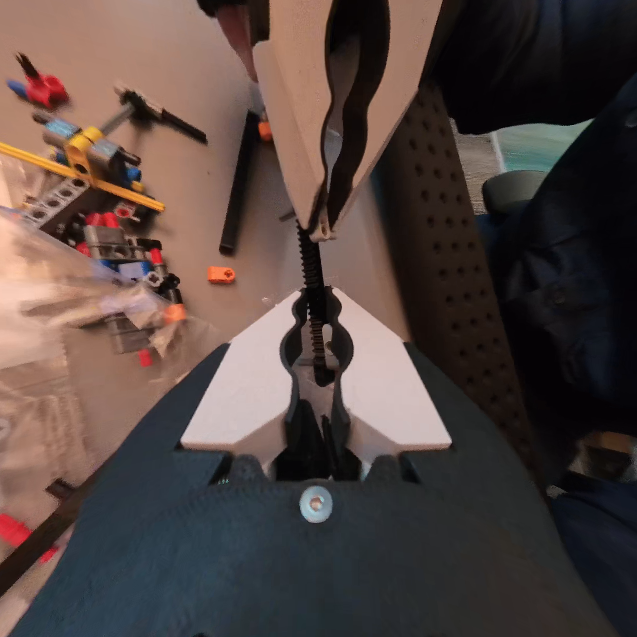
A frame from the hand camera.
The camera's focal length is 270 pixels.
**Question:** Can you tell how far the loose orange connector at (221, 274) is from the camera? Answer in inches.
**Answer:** 6.2 in

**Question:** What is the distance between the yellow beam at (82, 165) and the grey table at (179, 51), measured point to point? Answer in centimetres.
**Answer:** 11.3 cm

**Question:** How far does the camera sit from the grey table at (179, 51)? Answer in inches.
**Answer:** 6.8 in

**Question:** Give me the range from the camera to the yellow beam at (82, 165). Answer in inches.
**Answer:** 5.0 in

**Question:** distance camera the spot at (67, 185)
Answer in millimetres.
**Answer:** 123 mm

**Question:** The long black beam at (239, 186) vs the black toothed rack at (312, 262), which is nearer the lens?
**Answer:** the black toothed rack

